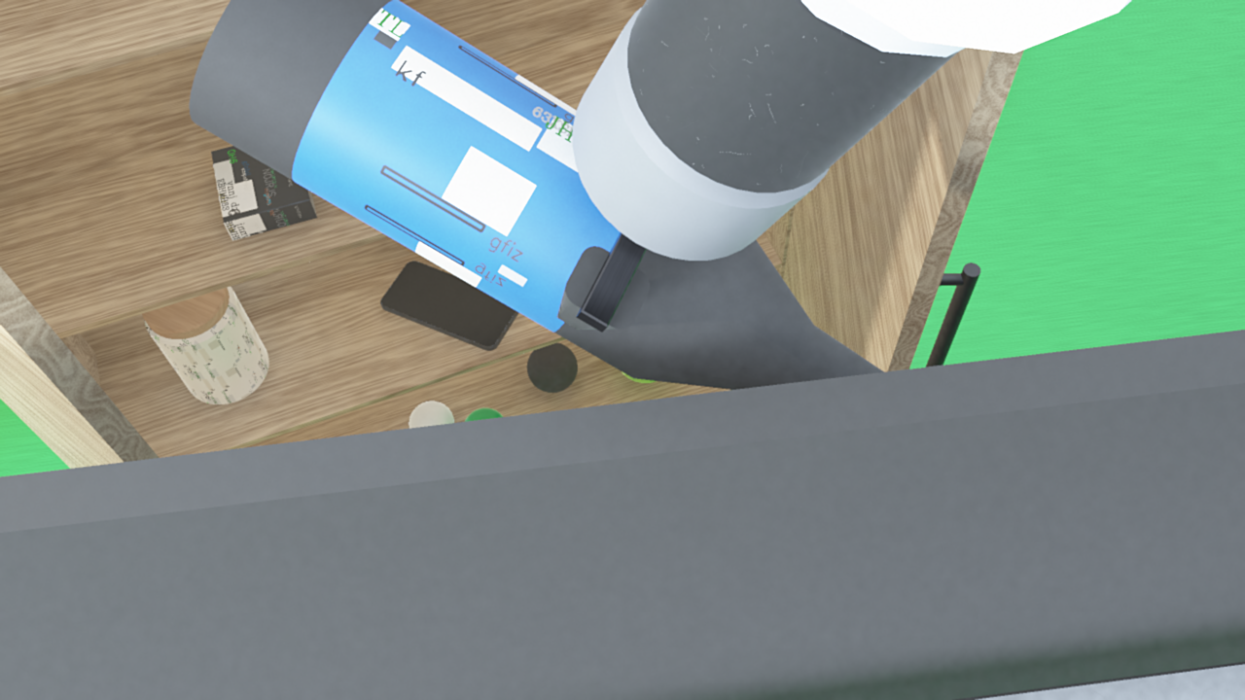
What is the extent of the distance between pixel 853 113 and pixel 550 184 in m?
0.139

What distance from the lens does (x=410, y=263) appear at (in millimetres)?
1259

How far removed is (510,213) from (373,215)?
0.052 metres

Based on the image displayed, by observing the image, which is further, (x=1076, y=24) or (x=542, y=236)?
(x=542, y=236)

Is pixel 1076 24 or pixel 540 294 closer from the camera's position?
pixel 1076 24

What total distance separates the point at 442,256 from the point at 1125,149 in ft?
5.064

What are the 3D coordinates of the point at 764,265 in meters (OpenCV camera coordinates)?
(0.053, -0.031, 0.411)

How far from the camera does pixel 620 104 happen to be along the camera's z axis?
30.7cm

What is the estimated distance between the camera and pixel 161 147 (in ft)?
3.375

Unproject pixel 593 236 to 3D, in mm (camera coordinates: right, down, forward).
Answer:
(-10, -39, 384)

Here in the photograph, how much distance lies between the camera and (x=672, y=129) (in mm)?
293

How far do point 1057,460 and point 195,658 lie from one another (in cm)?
34.8

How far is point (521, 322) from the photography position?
48.05 inches

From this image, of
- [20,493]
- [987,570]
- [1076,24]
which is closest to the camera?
[1076,24]

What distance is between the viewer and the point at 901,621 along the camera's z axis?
1.729 feet

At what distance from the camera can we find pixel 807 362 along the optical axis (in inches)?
16.54

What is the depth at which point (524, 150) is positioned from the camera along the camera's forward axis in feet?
1.246
